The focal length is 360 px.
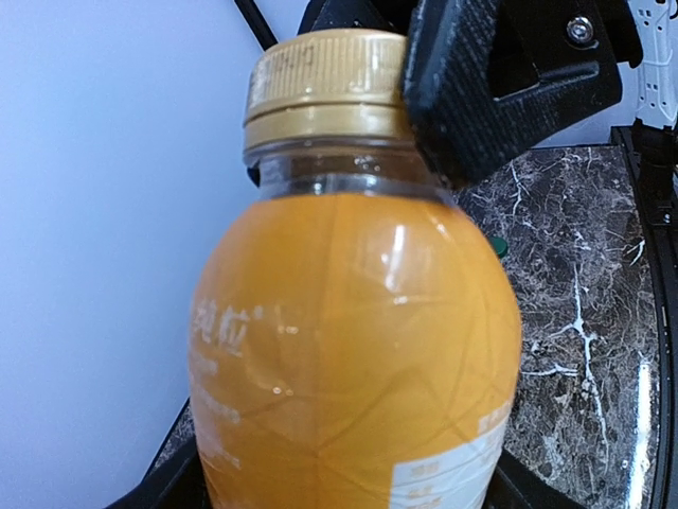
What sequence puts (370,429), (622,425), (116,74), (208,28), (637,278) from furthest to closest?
(208,28)
(116,74)
(637,278)
(622,425)
(370,429)

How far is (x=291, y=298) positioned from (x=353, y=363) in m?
0.01

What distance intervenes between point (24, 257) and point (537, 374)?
712 mm

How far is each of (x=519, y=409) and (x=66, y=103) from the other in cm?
77.4

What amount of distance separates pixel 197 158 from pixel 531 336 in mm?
645

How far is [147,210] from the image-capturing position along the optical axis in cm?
57.9

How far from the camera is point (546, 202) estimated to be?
549mm

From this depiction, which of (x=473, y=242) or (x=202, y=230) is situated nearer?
(x=473, y=242)

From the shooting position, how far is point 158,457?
1.741ft

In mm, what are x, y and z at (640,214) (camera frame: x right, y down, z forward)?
(493, -65, 429)

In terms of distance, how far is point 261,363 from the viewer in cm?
5.4

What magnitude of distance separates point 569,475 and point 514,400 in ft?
0.38

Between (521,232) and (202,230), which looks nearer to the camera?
(521,232)

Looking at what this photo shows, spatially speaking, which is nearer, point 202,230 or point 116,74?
point 116,74

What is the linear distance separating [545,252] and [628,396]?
25.2 cm

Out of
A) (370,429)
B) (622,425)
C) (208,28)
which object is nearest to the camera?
(370,429)

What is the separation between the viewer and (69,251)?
0.46 meters

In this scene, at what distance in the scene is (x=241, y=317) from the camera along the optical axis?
0.186 ft

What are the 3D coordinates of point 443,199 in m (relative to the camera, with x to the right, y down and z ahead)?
(0.020, -0.010, 0.060)

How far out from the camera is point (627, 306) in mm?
358

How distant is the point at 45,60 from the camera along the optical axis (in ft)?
1.30

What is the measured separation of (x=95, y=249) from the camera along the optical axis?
0.50 meters

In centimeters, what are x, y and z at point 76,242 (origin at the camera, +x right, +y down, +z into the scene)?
(-39.7, -2.1, 47.4)
